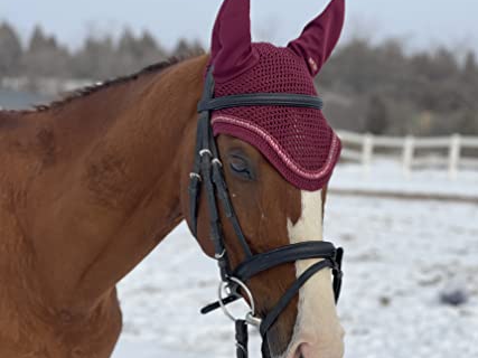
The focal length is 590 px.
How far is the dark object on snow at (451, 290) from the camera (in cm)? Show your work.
Edge pixels: (438, 295), (468, 295)
Physical span ≈ 30.9 cm
Apparent span = 468 - 438 = 30 px
Depth = focal length * physical span / apparent span = 590 * 30.9 / 30 = 607.7 cm
